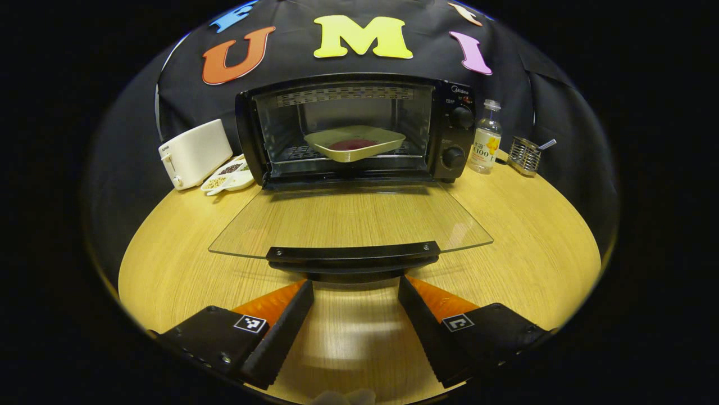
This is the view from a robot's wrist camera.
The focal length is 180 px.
how far between the point at x=422, y=216 and the point at x=451, y=147
Measure in centimeters.
12.1
In terms of depth, which comes first from the camera: the point at x=422, y=216 or the point at x=399, y=322?
point at x=399, y=322
distance camera the point at x=451, y=147
Measure in centimeters.
21.8
Which of the two, the point at x=227, y=169 or the point at x=270, y=118, is further from the camera?
point at x=227, y=169
